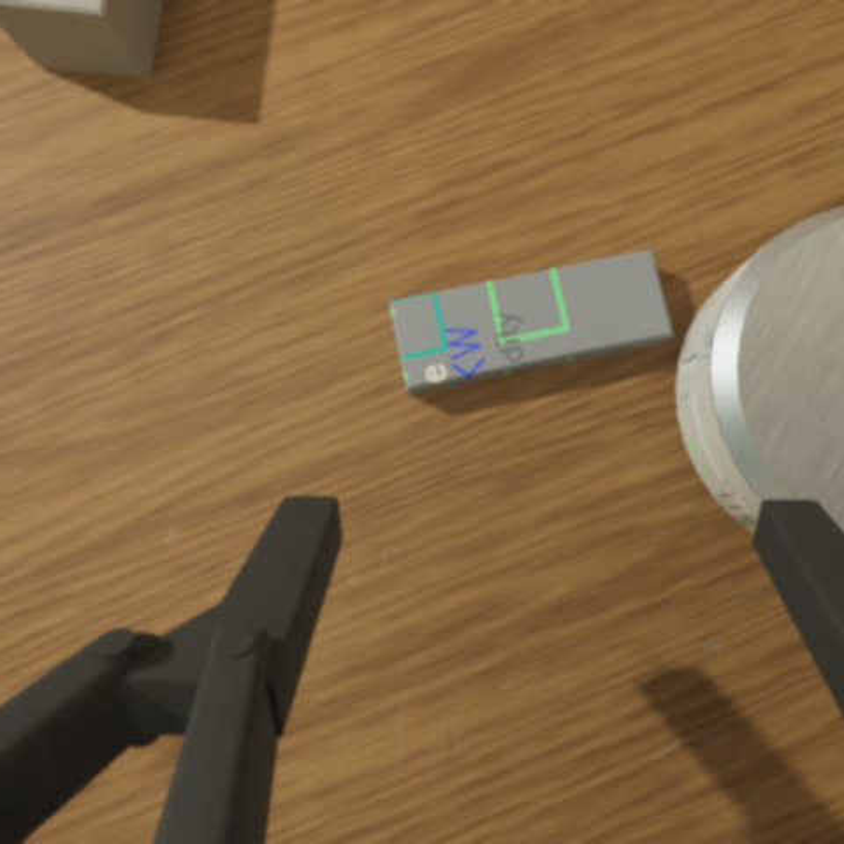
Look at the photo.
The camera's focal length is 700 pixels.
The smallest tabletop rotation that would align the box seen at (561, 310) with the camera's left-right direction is 12 degrees.
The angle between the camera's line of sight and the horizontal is 82 degrees.
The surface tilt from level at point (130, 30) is 90 degrees.
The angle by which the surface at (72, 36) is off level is 90 degrees.
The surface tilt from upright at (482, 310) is 90 degrees.
